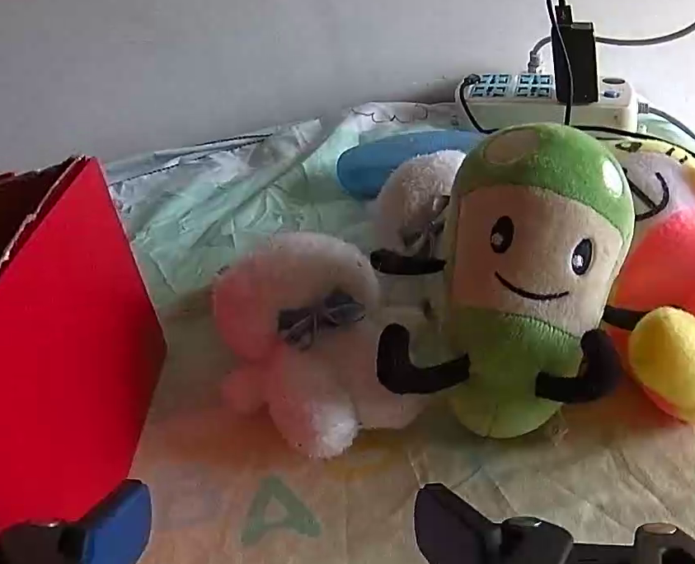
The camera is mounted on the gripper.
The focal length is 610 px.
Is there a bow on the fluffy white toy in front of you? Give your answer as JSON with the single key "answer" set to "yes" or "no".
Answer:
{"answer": "yes"}
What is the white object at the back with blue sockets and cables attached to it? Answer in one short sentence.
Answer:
It is a power strip.
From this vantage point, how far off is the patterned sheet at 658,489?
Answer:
22.9cm.
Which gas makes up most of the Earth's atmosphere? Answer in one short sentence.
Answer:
Nitrogen makes up most of the Earth's atmosphere.
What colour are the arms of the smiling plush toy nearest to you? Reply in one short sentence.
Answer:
Its arms are black.
